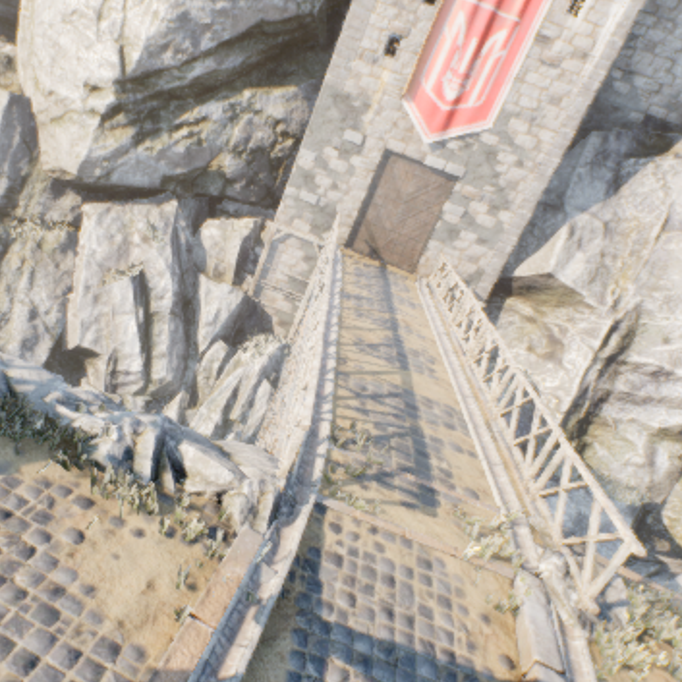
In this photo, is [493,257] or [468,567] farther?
[493,257]

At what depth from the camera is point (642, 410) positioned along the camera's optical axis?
24114 mm

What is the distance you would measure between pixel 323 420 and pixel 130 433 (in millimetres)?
3837

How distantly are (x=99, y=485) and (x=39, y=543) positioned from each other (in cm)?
121

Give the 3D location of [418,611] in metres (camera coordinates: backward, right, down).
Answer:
(-7.58, 0.89, 3.30)

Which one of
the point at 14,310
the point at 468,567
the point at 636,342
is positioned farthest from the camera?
the point at 636,342

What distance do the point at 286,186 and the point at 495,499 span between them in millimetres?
17331

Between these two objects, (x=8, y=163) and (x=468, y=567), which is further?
(x=8, y=163)

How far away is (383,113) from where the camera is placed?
23931mm

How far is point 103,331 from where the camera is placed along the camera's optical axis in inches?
932

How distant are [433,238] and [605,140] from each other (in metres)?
7.85

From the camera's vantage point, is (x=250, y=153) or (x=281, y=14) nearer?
(x=281, y=14)

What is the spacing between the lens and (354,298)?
18899 millimetres

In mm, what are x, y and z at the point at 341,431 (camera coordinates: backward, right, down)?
(-10501, -61, 1552)

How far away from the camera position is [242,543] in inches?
267

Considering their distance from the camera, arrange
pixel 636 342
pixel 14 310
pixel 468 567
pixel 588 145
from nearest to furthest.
pixel 468 567, pixel 14 310, pixel 636 342, pixel 588 145

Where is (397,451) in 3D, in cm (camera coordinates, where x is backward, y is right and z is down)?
(-1070, 88, 189)

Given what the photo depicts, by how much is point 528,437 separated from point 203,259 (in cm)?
1749

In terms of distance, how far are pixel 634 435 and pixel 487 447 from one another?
13.9 m

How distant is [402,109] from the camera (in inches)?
941

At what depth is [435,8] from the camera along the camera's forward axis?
22.9m

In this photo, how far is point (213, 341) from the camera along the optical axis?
25.1 meters

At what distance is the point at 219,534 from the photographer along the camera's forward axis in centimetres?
675
